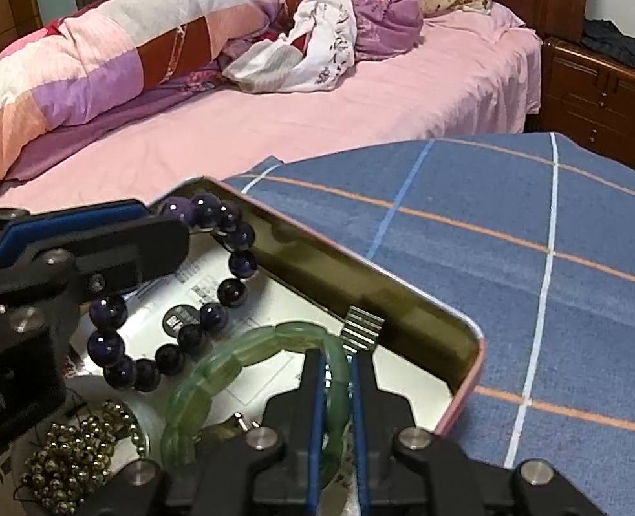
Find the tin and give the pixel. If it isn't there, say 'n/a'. (410, 308)
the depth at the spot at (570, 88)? 112.8cm
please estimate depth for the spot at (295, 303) 17.9cm
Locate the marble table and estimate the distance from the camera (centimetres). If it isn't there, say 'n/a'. n/a
